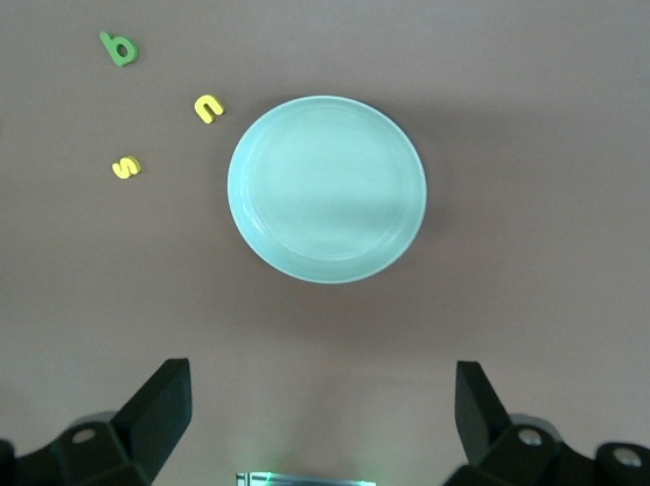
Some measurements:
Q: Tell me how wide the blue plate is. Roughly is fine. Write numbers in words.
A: Twenty centimetres.
